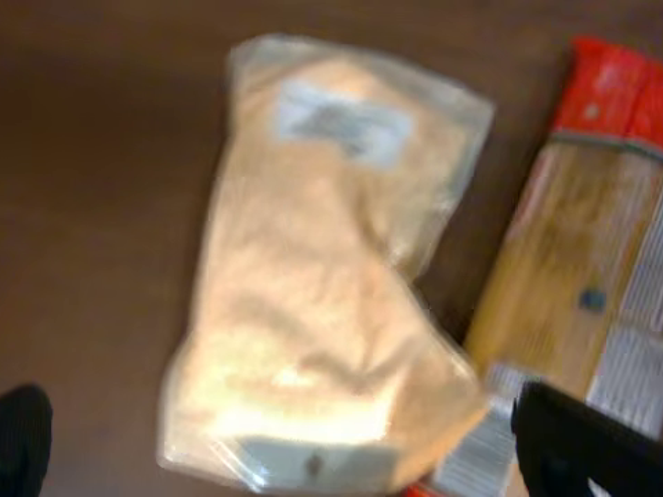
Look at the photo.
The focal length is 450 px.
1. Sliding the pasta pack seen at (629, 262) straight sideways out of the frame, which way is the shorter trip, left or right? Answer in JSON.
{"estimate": "right"}
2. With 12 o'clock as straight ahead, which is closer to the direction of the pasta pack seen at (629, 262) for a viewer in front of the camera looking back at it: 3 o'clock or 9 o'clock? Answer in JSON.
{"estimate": "9 o'clock"}
